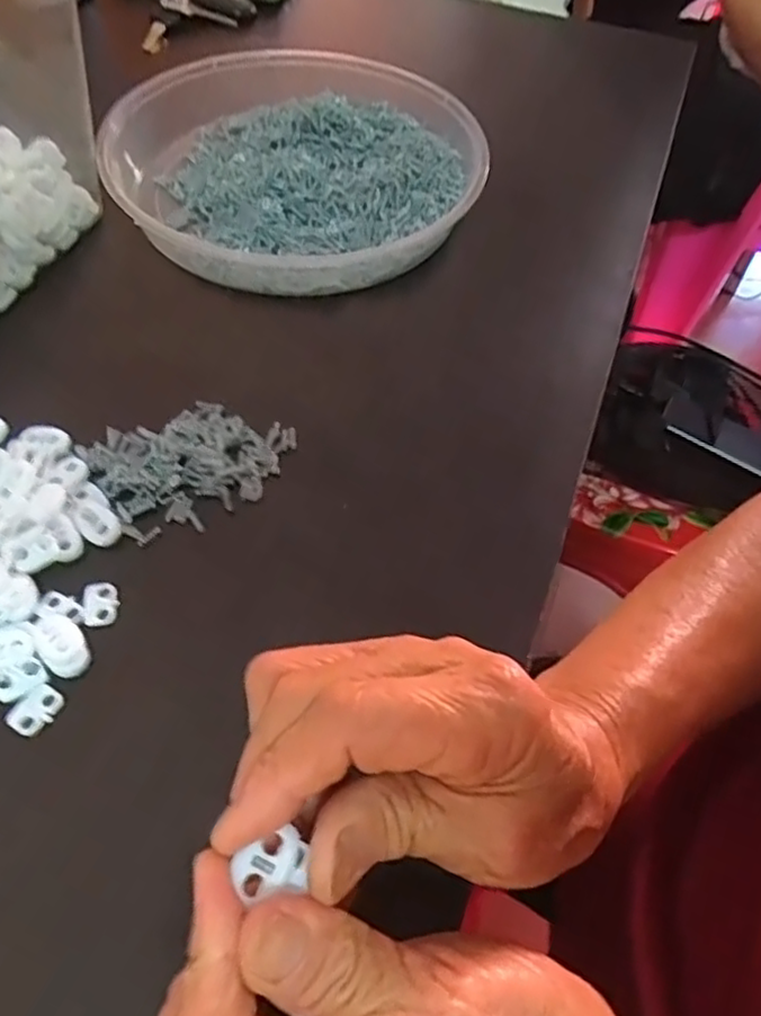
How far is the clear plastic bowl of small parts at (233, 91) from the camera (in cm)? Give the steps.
Endpoints: (97, 173), (489, 173)
Actual span ≈ 24.9 cm
Span in pixels = 489 - 97 = 392 px
Focal length ≈ 710 px
Distance = focal length · actual span / span in pixels = 710 · 24.9 / 392 = 45.1 cm
